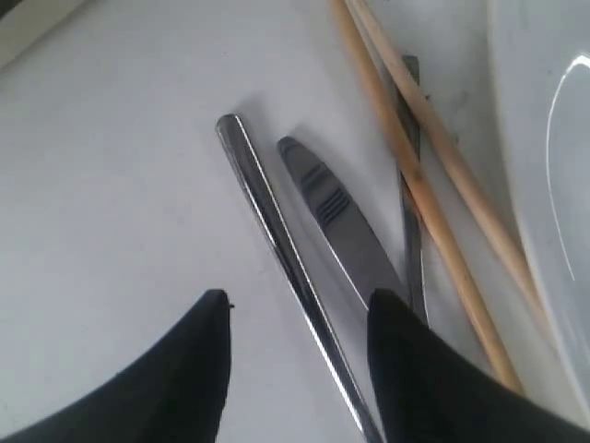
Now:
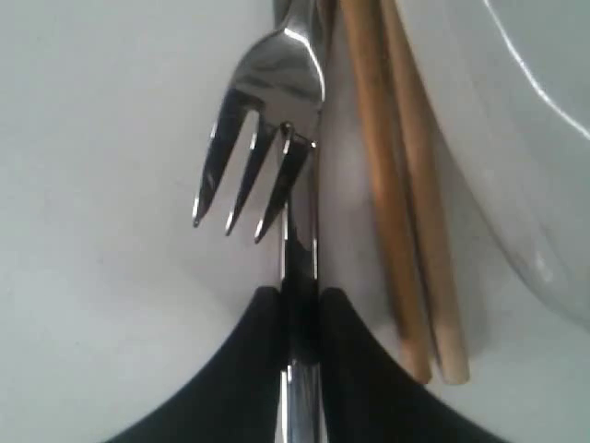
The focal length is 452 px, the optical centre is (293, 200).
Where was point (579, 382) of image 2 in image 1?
out of view
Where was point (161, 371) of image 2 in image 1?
out of view
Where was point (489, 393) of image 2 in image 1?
out of view
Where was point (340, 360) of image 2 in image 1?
on the gripper
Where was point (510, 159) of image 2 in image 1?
out of view
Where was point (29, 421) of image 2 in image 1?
out of view
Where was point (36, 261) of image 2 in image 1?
out of view
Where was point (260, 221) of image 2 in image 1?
out of view
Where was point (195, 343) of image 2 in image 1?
out of view
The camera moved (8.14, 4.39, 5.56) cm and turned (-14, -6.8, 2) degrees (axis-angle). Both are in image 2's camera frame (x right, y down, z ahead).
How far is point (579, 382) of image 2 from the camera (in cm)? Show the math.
In image 1: out of view, so can't triangulate
Depth ≈ 12.9 cm
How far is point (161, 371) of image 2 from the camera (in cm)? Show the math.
In image 1: out of view, so can't triangulate
Depth ≈ 12.3 cm
